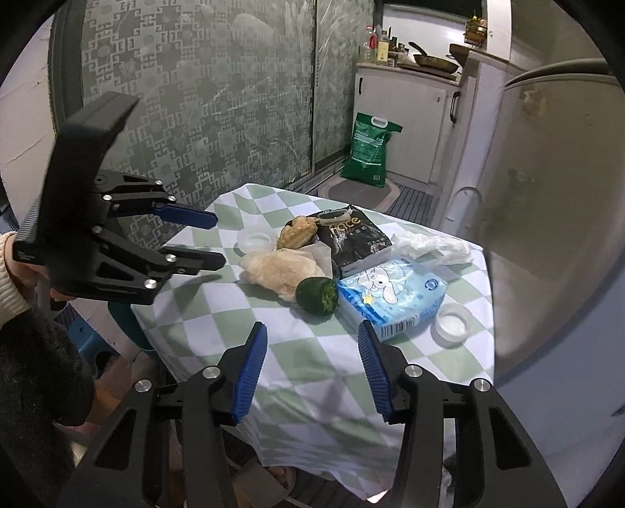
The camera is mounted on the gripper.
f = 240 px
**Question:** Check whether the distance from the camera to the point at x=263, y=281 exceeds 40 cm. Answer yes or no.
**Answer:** no

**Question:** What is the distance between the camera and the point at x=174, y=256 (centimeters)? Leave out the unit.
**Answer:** 14.7

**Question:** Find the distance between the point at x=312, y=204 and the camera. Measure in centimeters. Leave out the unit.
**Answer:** 27.5

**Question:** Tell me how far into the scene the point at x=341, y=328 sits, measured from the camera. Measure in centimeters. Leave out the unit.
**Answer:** 15.7

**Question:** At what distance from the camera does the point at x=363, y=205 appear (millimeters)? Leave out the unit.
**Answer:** 1161

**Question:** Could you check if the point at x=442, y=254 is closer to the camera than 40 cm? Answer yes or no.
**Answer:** yes

